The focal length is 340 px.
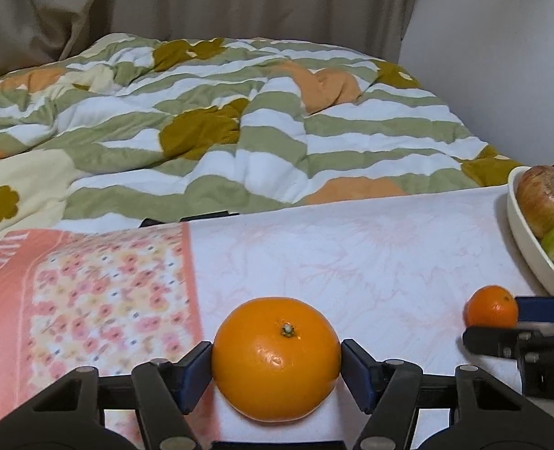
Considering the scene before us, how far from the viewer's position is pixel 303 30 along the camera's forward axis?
3.951ft

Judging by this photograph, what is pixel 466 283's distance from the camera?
0.221 metres

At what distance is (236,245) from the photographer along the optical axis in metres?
0.219

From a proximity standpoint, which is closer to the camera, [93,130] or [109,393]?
[109,393]

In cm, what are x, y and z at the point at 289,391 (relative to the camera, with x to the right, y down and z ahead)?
(0.5, 6.2, 11.7)

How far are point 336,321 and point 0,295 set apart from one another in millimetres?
219

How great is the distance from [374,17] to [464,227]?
1.283 m

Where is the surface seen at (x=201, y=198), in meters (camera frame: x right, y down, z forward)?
(-0.100, -0.036, 0.445)

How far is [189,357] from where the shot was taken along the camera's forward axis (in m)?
0.121

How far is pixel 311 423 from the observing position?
0.148 m

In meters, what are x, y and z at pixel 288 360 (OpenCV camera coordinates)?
(0.004, 0.050, 0.120)

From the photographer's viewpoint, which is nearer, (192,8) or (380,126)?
(380,126)

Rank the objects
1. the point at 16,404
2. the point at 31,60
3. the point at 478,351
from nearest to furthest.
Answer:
the point at 16,404
the point at 478,351
the point at 31,60

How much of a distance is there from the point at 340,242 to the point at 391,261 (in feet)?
0.125

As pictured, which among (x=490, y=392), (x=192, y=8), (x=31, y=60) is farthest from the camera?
(x=192, y=8)

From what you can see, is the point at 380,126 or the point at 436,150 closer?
the point at 436,150

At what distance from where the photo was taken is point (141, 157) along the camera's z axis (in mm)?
547

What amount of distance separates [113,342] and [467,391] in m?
0.169

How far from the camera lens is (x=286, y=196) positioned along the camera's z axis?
52.2cm

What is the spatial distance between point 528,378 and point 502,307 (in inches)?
2.93

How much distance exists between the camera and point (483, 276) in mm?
229

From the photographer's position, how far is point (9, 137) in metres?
0.543

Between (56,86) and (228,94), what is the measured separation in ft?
1.429
